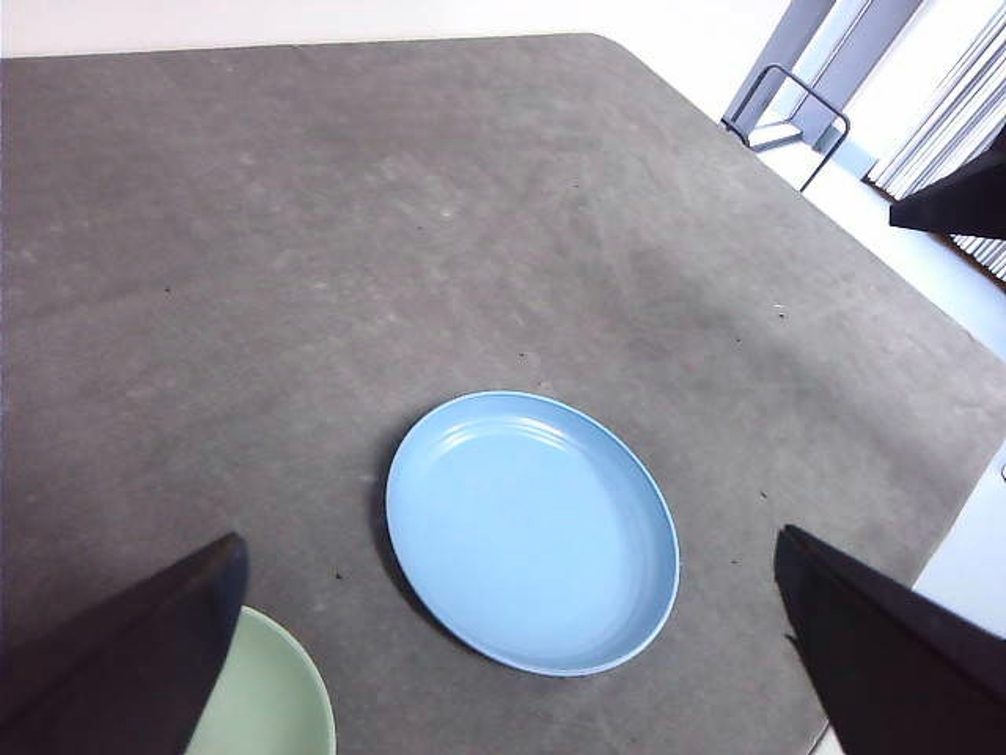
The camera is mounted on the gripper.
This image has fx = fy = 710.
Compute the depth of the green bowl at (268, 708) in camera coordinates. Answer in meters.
Approximately 0.346 meters
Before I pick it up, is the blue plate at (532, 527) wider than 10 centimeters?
Yes
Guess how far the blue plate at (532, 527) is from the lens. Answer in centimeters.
Approximately 47.4 centimeters
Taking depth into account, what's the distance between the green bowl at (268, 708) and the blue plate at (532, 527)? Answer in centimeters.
Approximately 19.2 centimeters
